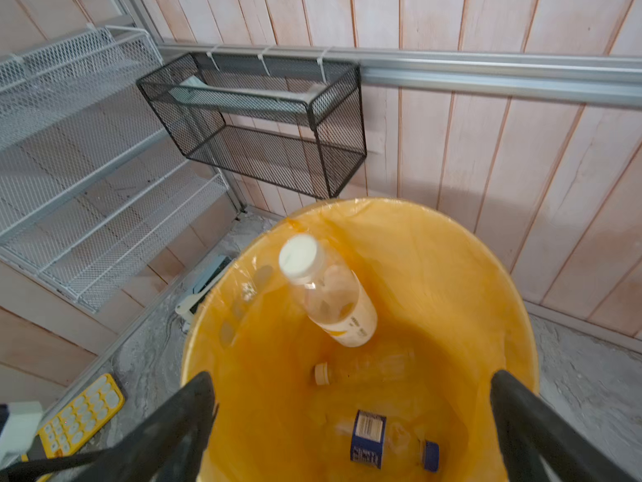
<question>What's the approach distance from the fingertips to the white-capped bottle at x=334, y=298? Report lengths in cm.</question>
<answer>16 cm</answer>
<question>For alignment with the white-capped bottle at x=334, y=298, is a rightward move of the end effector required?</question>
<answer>No</answer>
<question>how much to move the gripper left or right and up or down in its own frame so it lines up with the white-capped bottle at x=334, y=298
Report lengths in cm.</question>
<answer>1 cm to the left, 10 cm down</answer>
